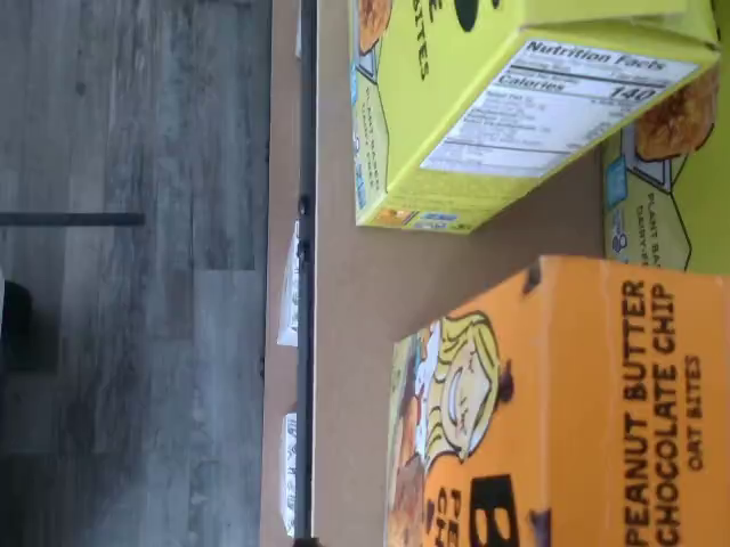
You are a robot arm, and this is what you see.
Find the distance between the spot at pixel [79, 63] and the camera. Approx. 100.2 cm
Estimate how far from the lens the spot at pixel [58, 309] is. Approx. 93.1 cm
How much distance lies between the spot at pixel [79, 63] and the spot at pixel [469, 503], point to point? Approx. 103.0 cm
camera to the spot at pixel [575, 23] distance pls Approx. 14.1 cm
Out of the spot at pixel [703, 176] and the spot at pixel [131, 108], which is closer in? The spot at pixel [703, 176]
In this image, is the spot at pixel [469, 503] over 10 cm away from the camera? Yes
